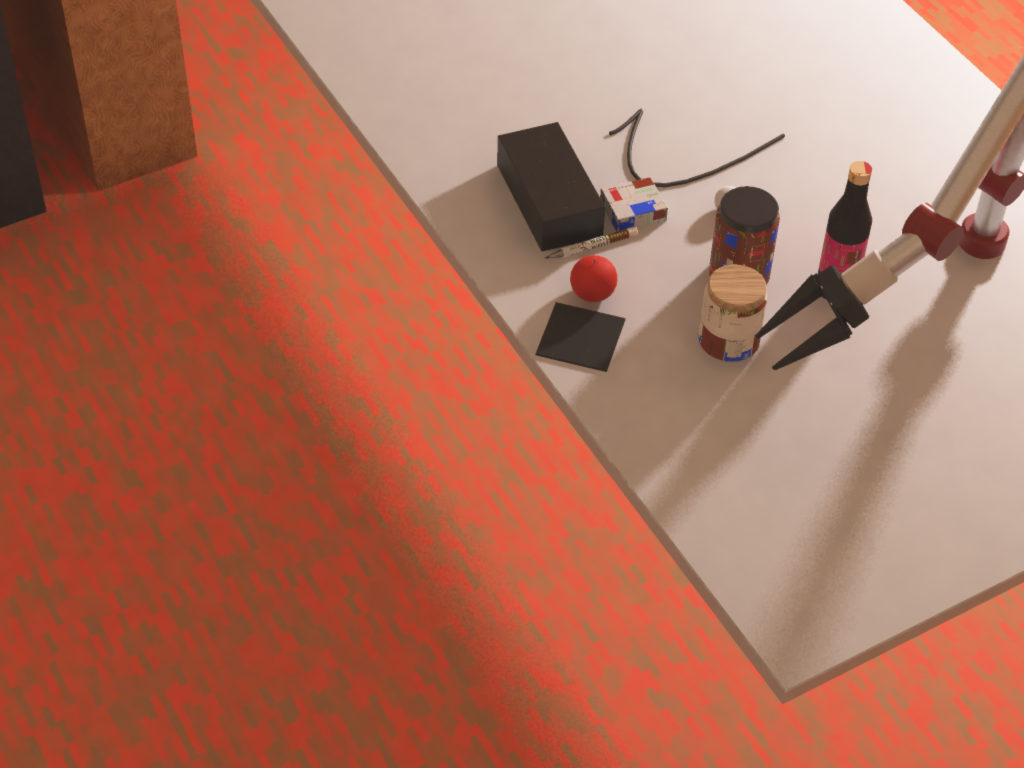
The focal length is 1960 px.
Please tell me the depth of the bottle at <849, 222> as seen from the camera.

268 cm.

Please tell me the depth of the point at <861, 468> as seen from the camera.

259 cm.

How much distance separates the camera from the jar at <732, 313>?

264 cm.

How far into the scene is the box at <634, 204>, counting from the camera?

287 cm.

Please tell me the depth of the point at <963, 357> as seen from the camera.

273 cm.

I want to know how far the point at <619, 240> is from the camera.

286 cm.

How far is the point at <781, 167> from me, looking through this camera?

297 cm.

